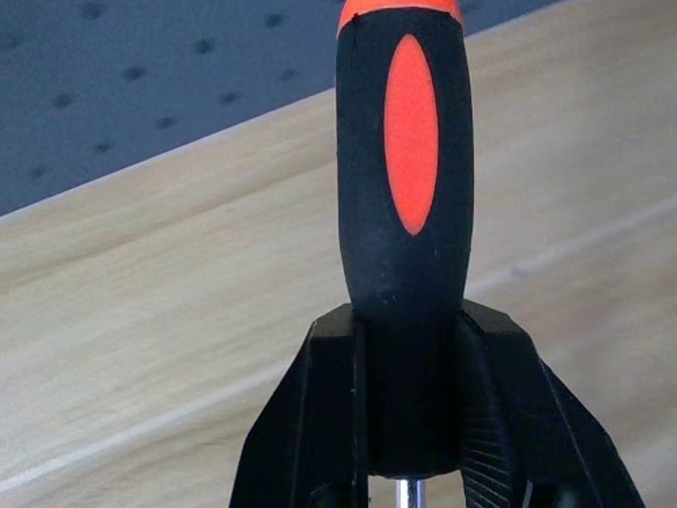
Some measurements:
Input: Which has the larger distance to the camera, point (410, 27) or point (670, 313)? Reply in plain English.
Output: Of point (410, 27) and point (670, 313), the one farther from the camera is point (670, 313).
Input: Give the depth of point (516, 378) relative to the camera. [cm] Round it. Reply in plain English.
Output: Along the camera's viewing axis, point (516, 378) is 7 cm out.
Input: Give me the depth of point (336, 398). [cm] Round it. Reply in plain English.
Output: Point (336, 398) appears at a camera distance of 7 cm.
